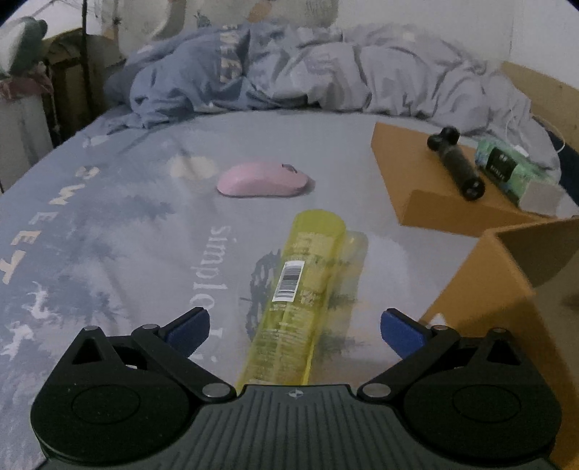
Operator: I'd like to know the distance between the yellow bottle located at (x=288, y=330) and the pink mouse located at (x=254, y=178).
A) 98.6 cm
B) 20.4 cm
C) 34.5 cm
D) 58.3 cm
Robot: B) 20.4 cm
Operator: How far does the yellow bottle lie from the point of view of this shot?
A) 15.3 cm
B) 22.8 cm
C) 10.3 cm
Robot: A) 15.3 cm
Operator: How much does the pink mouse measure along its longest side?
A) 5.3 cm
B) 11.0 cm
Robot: B) 11.0 cm
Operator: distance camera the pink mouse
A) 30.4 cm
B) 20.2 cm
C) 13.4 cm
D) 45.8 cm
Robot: A) 30.4 cm
